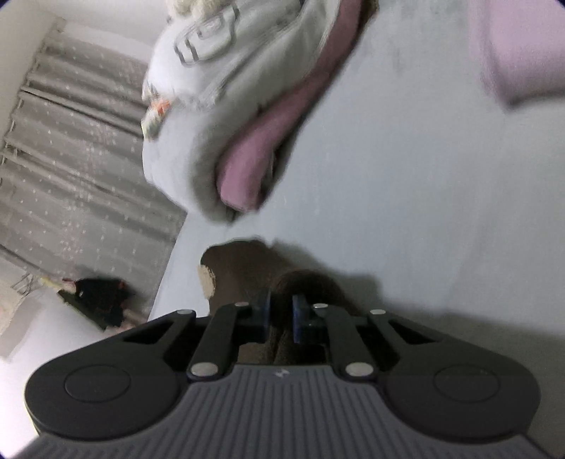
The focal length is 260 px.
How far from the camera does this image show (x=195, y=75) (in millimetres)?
348

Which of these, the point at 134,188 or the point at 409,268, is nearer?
the point at 409,268

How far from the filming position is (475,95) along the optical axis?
12.4 centimetres

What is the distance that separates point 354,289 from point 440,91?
163mm

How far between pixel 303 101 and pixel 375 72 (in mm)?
160

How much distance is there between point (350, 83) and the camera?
11.21 inches

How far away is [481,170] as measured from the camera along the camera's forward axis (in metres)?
0.11

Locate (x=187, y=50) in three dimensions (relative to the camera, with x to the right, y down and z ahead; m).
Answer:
(-0.168, -0.314, 0.356)

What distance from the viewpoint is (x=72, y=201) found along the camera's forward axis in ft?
6.20

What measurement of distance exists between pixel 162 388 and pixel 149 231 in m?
2.52

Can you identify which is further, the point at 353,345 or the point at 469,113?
the point at 469,113

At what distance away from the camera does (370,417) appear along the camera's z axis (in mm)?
40

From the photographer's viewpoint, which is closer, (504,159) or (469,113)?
(504,159)

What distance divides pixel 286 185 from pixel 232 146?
12.3 cm

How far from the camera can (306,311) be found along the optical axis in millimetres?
99

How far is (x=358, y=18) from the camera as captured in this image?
0.33m

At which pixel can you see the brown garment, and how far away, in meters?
[247, 272], 0.186 meters

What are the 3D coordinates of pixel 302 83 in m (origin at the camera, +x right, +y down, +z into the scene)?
(0.029, -0.235, 0.374)
